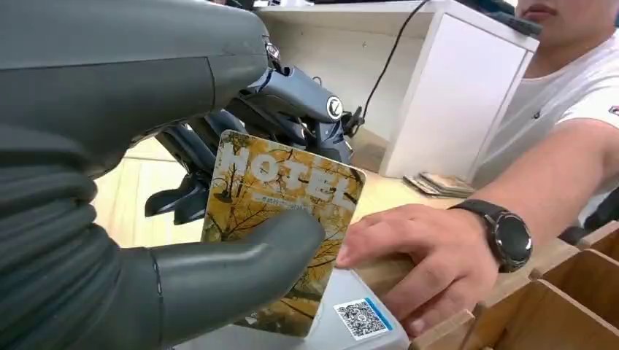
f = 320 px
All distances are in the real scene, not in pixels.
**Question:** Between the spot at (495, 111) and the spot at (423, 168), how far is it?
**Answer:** 150 millimetres

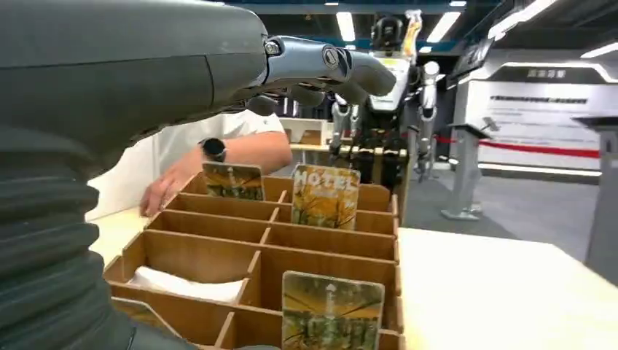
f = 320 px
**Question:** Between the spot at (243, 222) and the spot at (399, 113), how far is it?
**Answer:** 2052 millimetres

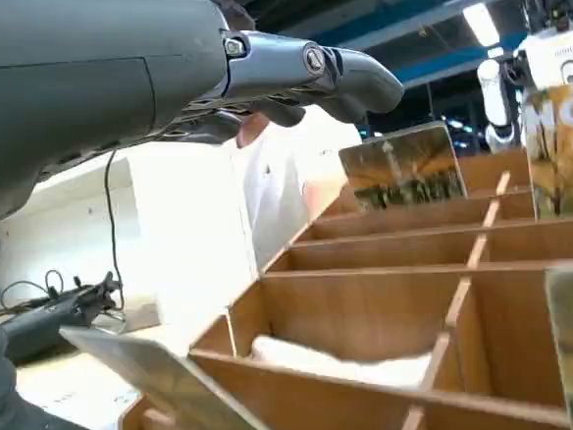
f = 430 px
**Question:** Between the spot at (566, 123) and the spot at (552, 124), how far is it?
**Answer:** 4 millimetres

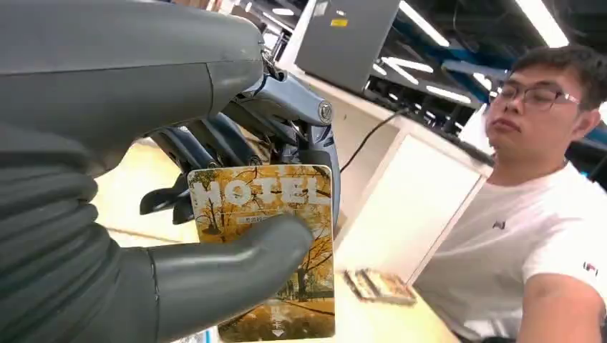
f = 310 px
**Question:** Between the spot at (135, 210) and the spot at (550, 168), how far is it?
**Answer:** 698 millimetres

